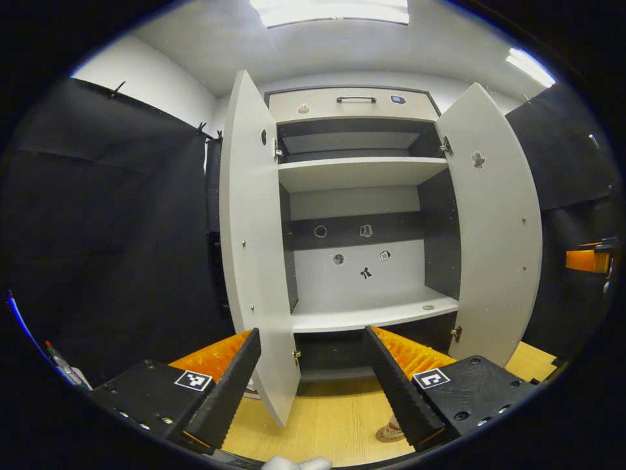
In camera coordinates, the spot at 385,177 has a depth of 58.3 cm.
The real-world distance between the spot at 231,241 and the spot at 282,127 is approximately 42.2 cm.
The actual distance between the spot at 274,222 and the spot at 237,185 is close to 16.2 cm.
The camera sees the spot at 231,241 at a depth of 22.2 cm.
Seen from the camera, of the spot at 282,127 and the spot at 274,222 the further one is the spot at 282,127.
